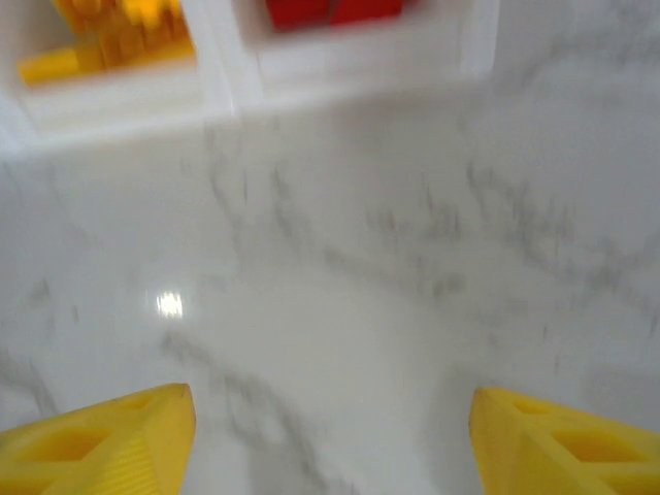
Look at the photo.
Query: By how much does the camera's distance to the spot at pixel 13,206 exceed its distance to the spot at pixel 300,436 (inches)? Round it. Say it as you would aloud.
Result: two inches
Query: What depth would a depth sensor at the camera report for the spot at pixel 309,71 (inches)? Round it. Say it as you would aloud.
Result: seven inches
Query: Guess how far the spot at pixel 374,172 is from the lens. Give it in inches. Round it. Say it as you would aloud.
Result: eight inches
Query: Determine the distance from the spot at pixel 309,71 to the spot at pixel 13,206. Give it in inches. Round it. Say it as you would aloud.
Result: eight inches
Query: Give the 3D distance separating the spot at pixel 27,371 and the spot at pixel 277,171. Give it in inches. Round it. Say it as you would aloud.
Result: seven inches
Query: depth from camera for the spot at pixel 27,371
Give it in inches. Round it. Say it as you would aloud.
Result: nine inches
